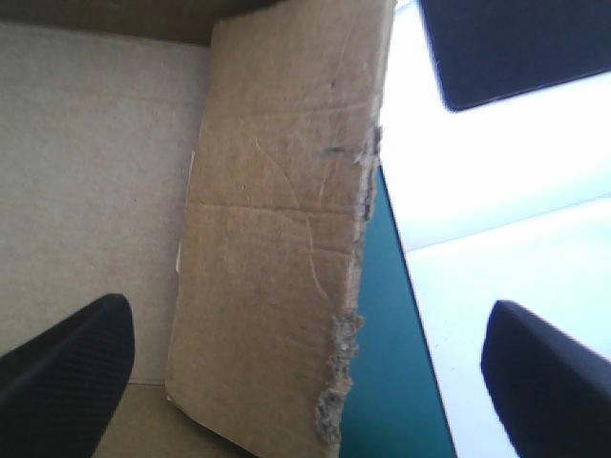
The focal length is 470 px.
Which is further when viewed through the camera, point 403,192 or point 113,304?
point 403,192

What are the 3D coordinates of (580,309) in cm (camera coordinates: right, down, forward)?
(15.5, 5.8, 26.7)

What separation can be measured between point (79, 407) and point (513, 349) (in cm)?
9.4

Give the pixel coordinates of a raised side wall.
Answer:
(278, 239)

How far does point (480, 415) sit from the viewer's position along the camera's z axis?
0.259 meters

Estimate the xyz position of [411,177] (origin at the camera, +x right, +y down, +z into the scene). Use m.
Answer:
(0.060, -0.016, 0.263)

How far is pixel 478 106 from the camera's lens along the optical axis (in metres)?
0.267

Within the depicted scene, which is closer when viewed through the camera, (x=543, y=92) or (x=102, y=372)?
(x=102, y=372)

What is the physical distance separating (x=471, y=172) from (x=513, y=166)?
0.024 meters

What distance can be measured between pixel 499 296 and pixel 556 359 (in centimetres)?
18.3

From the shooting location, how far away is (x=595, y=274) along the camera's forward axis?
26.8 centimetres

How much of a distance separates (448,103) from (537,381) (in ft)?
0.640

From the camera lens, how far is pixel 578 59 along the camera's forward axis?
10.66 inches

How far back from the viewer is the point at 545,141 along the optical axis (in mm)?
269

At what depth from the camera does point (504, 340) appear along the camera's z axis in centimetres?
11.1

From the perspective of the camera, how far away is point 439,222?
26.3cm

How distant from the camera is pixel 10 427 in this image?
7.4 cm
